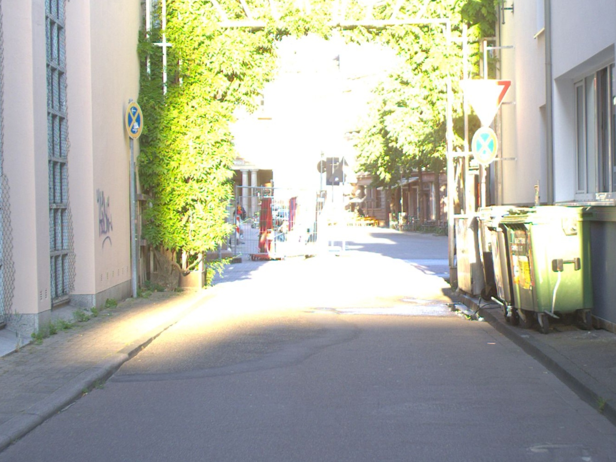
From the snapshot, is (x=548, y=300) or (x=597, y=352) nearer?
(x=597, y=352)

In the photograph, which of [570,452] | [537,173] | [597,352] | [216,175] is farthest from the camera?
[216,175]

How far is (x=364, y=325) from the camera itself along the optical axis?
66.0 feet

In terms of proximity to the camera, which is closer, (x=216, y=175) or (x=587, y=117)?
(x=587, y=117)

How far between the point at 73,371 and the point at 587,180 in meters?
8.96

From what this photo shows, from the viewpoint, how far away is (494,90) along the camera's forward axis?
25322mm

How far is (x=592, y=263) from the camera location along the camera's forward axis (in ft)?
54.8

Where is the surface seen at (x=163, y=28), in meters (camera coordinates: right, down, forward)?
(-2.53, -3.51, 27.70)

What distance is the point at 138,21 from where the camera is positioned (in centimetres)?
2537

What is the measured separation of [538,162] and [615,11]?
758 centimetres

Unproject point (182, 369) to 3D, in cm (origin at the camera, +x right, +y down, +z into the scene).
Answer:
(-117, 128, 1479)

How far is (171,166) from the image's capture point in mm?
27023

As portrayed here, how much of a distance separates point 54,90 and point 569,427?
8.54 m

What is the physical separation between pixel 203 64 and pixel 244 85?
32.2 inches

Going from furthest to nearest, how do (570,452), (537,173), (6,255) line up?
(537,173) → (6,255) → (570,452)

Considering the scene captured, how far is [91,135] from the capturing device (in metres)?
21.5

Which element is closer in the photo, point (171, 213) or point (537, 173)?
point (537, 173)

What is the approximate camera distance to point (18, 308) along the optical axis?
1696 centimetres

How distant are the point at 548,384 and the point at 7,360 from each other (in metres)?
5.01

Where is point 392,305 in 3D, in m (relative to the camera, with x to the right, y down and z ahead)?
(1.29, 1.14, 24.33)

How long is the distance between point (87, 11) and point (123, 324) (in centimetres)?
452

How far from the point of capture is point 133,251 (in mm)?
24125

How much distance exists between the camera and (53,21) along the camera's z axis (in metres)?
17.6
